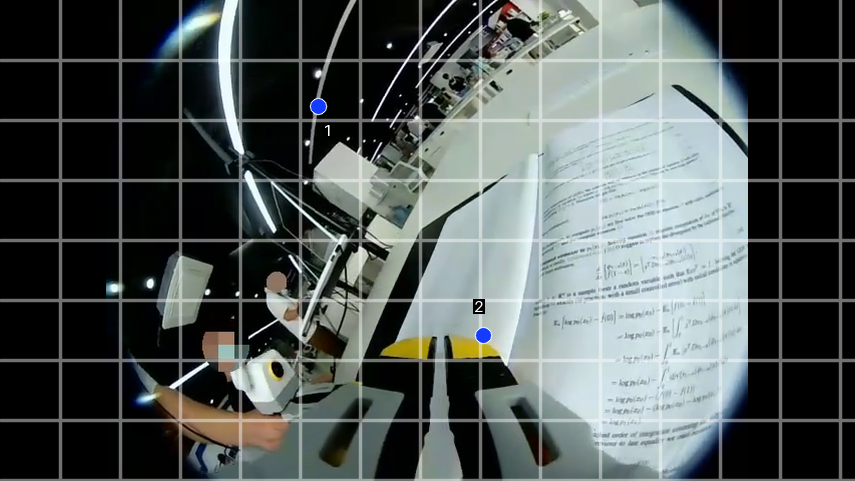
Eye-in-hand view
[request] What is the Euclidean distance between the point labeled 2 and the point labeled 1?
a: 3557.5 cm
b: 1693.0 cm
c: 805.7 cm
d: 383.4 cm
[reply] d
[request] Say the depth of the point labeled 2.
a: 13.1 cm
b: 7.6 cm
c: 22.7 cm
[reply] a
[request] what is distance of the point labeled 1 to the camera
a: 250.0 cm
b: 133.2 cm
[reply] a
